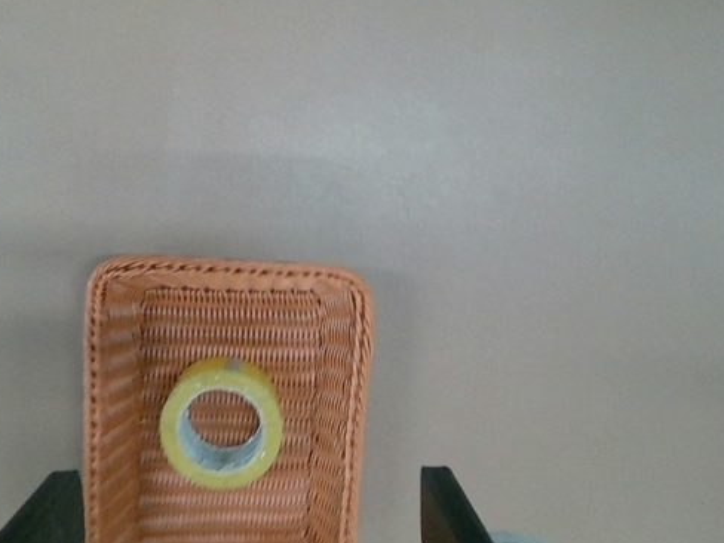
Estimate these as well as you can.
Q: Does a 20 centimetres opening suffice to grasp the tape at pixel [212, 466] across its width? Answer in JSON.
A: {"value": true}
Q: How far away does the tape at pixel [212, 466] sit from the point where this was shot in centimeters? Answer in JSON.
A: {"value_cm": 52.6}
